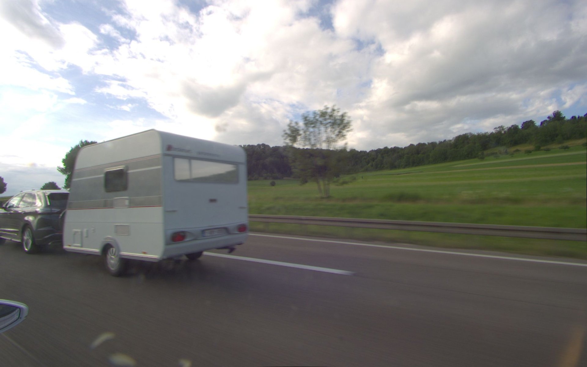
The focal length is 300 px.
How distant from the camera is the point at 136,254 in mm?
5055

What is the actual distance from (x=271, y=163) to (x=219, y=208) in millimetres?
1543

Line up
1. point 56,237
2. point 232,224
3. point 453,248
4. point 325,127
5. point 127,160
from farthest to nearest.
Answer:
point 325,127 → point 453,248 → point 56,237 → point 127,160 → point 232,224

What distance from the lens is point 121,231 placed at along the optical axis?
212 inches

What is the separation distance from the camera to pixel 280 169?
586 centimetres

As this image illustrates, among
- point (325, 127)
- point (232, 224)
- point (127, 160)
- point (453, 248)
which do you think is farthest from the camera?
point (325, 127)

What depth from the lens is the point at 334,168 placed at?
31546 millimetres

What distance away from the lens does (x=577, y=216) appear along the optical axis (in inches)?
498

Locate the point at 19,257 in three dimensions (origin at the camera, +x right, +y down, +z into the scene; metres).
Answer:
(-6.72, 1.60, 7.35)

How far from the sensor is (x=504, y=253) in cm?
840

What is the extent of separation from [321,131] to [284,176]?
28.7 metres

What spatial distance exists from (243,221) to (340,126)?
87.4 feet

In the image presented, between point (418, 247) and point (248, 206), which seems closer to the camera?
point (248, 206)

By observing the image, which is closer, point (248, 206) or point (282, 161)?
point (248, 206)

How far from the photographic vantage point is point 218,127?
4539 mm

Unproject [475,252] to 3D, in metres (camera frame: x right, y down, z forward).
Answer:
(5.09, 1.71, 8.40)

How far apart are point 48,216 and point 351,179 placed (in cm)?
2694

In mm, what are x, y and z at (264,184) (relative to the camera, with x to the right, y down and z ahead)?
(-547, -75, 5621)

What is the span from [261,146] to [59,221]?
545cm

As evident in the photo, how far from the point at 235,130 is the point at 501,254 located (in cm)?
767

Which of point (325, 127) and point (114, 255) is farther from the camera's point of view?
point (325, 127)

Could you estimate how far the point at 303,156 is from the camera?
3254 cm

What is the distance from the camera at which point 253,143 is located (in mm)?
5141
